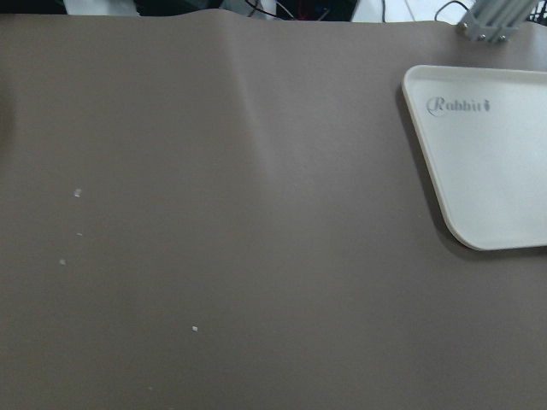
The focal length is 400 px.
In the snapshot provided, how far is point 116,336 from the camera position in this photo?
29.8 centimetres

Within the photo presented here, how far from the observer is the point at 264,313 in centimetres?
32.6

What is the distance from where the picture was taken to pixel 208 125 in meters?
0.387

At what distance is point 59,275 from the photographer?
0.306 meters

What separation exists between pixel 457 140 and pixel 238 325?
313 mm

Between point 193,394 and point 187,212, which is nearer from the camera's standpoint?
point 193,394

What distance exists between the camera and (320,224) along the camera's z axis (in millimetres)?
368

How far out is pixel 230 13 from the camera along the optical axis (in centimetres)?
45.2

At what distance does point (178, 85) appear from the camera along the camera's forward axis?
0.398m

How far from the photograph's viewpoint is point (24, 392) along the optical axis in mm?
272

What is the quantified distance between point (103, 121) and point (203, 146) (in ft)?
0.306

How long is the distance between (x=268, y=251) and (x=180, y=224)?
0.080 metres

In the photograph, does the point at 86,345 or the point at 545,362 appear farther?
the point at 545,362

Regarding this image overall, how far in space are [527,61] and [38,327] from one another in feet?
2.052

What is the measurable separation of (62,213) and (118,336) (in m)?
0.111

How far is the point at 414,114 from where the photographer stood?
1.424 ft

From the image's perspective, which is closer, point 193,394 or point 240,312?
point 193,394

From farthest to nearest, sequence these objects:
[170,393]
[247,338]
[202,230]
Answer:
[202,230] → [247,338] → [170,393]

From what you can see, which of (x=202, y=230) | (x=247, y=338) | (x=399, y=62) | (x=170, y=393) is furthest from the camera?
(x=399, y=62)

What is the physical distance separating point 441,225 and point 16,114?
409 mm

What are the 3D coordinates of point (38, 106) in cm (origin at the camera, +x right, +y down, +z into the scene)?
(-21.3, -9.2, 35.9)

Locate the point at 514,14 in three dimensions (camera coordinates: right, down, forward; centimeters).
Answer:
(29.7, -23.8, 48.8)

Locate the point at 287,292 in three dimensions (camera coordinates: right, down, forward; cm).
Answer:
(1.2, 7.2, 33.7)
